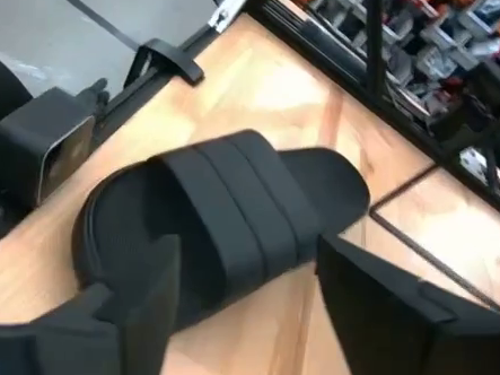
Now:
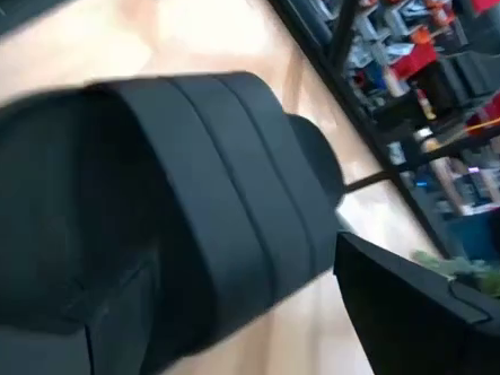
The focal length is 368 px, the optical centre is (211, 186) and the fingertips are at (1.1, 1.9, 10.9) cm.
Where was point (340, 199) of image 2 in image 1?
[367, 209]
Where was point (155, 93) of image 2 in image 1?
[185, 156]
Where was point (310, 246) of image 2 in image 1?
[296, 243]
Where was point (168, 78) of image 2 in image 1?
[194, 145]
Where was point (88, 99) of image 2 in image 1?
[149, 167]
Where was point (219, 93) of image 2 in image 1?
[226, 148]
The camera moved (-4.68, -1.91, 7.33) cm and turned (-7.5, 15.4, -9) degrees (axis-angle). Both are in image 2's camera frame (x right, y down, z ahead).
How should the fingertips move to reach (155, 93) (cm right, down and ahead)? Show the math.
Same point in image 1: (185, 156)
Lens distortion: small
Corrected for the turn = (185, 156) rotated by (7.5, -15.4, 9) degrees = (89, 91)
Disparity in x = 89 − 155 = -66 px
Pixels from centre = 89 − 211 = -122 px
Depth = (focal length × move right − pixels from centre × move ahead) ÷ disparity = (368 × (-4.68) − (-122) × 7.33) ÷ (-66) = (-1722.24 − (-894.26)) ÷ (-66) = -827.98 ÷ (-66) = 12.5 cm
Right of the camera = (x − centre x) × depth ÷ focal length = (155 − 211) × 12.5 ÷ 368 = -1.9 cm
Down from the camera = (y − centre y) × depth ÷ focal length = (93 − 186) × 12.5 ÷ 368 = -3.2 cm
From the fingertips = (right, down, depth) − fingertips = (-1.9, -3.2, 12.5) − (1.1, 1.9, 10.9) = (-3.0, -5.1, 1.6) cm
If I closed now, would that point be between the fingertips? no
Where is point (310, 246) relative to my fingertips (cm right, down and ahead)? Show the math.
Same point in image 1: (296, 243)
Lens distortion: small
Corrected for the turn = (296, 243) rotated by (7.5, -15.4, 9) degrees = (190, 198)
Disparity in x = 190 − 310 = -120 px
Pixels from centre = 190 − 211 = -21 px
Depth = (focal length × move right − pixels from centre × move ahead) ÷ disparity = (368 × (-4.68) − (-21) × 7.33) ÷ (-120) = (-1722.24 − (-153.93)) ÷ (-120) = -1568.31 ÷ (-120) = 13.1 cm
Right of the camera = (x − centre x) × depth ÷ focal length = (310 − 211) × 13.1 ÷ 368 = 3.5 cm
Down from the camera = (y − centre y) × depth ÷ focal length = (246 − 186) × 13.1 ÷ 368 = 2.1 cm
From the fingertips = (right, down, depth) − fingertips = (3.5, 2.1, 13.1) − (1.1, 1.9, 10.9) = (2.4, 0.2, 2.2) cm
If I closed now, would that point be between the fingertips? no
